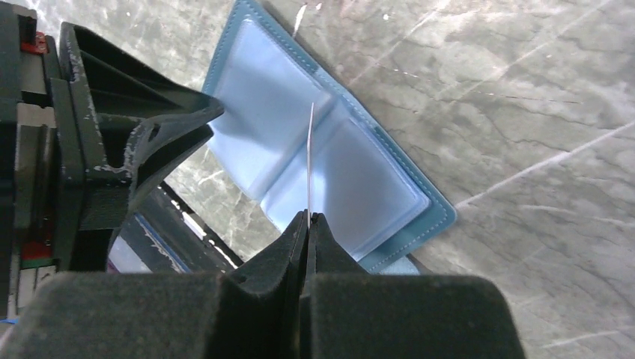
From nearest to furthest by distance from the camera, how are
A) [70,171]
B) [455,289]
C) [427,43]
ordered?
[455,289]
[70,171]
[427,43]

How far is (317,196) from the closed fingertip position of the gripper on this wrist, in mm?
39

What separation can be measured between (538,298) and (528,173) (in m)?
0.060

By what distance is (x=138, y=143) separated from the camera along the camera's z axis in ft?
0.356

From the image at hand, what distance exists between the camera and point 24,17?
4.70 inches

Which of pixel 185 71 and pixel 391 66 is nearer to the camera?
pixel 391 66

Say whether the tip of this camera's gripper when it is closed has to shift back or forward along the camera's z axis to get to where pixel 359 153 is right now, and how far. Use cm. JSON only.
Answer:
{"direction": "forward", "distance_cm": 1.8}

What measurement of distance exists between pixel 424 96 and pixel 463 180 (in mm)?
43

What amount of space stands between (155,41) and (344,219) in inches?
7.59

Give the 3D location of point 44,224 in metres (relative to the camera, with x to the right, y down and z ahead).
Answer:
(-0.080, 0.013, 0.093)

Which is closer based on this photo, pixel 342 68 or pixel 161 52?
pixel 342 68

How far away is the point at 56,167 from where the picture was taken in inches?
3.39

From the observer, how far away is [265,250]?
9.6 cm

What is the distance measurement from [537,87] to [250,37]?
145 mm

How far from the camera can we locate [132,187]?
0.096m

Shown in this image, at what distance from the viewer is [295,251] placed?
94 mm

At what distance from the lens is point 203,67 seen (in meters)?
0.219

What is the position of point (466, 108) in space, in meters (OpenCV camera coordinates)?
(0.061, -0.030, 0.138)

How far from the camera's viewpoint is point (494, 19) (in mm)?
123

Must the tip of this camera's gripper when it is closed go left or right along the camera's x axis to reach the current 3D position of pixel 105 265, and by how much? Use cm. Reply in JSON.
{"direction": "left", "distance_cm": 7.2}

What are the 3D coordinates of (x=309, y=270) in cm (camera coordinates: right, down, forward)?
(-0.3, 2.3, 8.1)

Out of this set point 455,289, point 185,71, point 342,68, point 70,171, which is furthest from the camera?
point 185,71

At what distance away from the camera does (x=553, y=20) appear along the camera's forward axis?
11.4 centimetres

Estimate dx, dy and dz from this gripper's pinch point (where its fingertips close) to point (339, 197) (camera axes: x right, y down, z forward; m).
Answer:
(0.015, -0.008, 0.032)

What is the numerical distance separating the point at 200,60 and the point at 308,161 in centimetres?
10.9

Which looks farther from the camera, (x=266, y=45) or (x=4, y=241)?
(x=266, y=45)

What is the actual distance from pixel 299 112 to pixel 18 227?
0.125 meters
